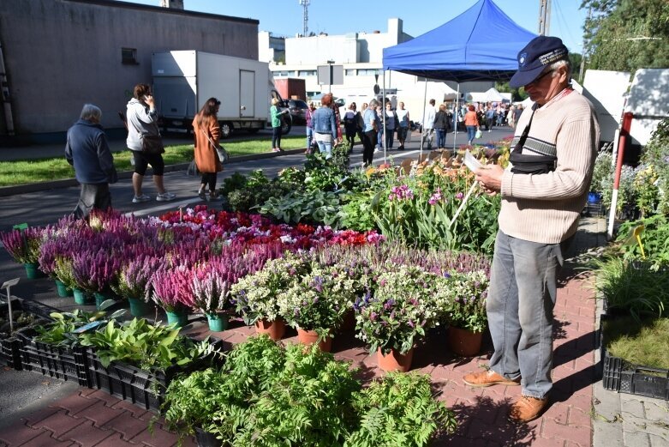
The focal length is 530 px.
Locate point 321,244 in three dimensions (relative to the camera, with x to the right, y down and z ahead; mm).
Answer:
(-124, 206, 5078)

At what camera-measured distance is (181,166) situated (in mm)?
14016

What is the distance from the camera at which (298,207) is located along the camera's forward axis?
641cm

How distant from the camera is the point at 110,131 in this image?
21234 millimetres

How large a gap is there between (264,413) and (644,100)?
13285 mm

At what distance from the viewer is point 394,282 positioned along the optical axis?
3637 mm

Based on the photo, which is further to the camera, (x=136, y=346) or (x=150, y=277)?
(x=150, y=277)

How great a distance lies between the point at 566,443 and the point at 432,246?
259 centimetres

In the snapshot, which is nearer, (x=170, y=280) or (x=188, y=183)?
(x=170, y=280)

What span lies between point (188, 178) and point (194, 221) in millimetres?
6696

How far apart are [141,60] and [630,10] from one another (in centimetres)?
2154

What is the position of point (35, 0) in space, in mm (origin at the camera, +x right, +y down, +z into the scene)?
(-10298, -7672, 18188)

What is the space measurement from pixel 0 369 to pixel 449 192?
4274mm

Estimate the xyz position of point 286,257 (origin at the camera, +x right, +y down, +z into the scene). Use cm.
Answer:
(-39, 28, 434)

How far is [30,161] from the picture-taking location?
13391 millimetres

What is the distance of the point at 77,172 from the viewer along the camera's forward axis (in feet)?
19.8

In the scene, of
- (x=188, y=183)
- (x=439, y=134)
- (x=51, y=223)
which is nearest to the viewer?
(x=51, y=223)

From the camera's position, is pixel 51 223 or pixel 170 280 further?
pixel 51 223

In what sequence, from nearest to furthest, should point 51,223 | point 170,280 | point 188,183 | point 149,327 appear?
point 149,327 < point 170,280 < point 51,223 < point 188,183

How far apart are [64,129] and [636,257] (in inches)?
779

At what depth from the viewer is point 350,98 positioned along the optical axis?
130ft

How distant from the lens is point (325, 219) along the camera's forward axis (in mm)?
6203

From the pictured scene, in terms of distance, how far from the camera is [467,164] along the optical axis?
2920 millimetres
